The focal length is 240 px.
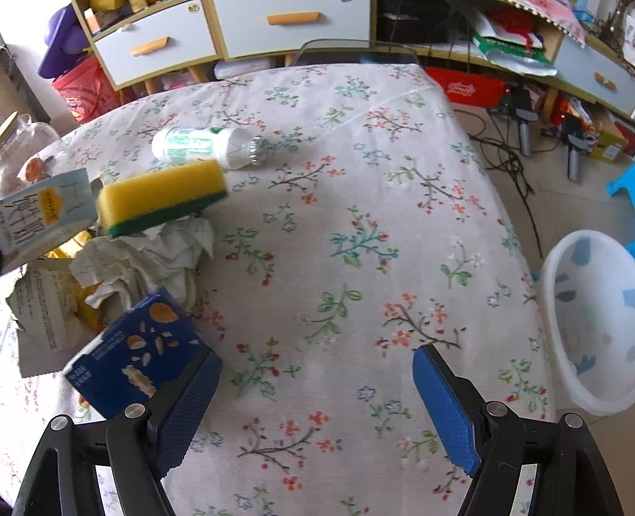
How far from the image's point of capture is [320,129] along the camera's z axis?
0.745 feet

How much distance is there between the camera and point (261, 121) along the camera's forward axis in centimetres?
24.1

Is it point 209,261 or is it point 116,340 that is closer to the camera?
point 116,340

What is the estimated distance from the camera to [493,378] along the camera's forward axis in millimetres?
141

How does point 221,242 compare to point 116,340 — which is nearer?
point 116,340

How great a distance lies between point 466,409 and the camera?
66 mm

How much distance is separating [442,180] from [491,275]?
0.277ft

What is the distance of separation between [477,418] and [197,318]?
0.585ft

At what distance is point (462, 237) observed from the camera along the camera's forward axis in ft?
0.573

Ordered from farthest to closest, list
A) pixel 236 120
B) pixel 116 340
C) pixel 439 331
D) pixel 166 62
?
pixel 166 62, pixel 236 120, pixel 439 331, pixel 116 340

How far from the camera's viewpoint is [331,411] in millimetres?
146

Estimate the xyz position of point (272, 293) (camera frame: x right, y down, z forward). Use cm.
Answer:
(-3.1, 1.8, 18.2)

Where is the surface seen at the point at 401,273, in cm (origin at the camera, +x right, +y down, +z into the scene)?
(5.8, 0.5, 18.0)

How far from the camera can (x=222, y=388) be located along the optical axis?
155 millimetres

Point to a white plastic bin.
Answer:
[591, 325]

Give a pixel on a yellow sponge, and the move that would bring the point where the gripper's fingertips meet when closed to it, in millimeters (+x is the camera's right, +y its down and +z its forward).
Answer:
(162, 198), offset (-103, -82, 23)

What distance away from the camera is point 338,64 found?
0.256 metres

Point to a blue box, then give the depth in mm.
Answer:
(139, 349), 122 mm

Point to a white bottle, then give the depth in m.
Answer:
[202,146], 0.199 m

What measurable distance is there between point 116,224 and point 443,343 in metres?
0.223

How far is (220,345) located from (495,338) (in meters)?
0.191
